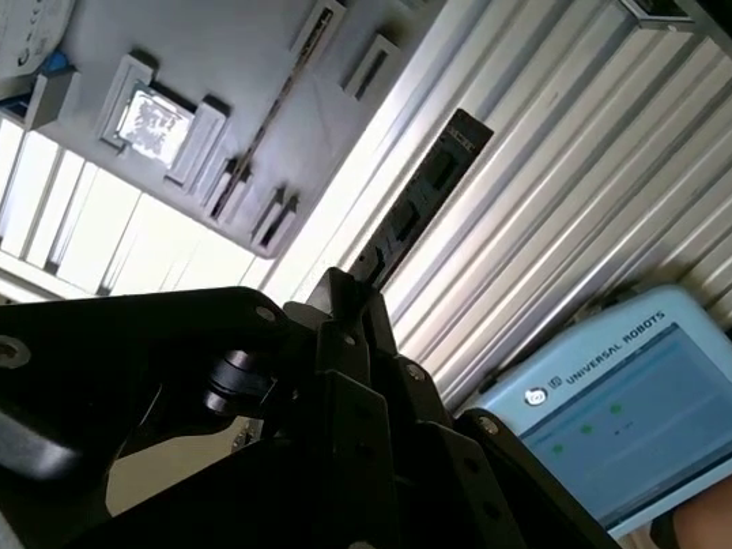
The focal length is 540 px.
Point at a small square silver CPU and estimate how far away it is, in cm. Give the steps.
Position in the image: (154, 123)
Edges: (124, 110), (183, 140)
Apparent span = √((183 - 124)² + (140 - 110)²) = 66 px
True span ≈ 3.8 cm
Depth = focal length × true span / apparent span = 540 × 3.8 / 66 = 31.1 cm
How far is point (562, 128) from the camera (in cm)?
33.7
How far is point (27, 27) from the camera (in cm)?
26.0
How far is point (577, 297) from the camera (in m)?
0.401
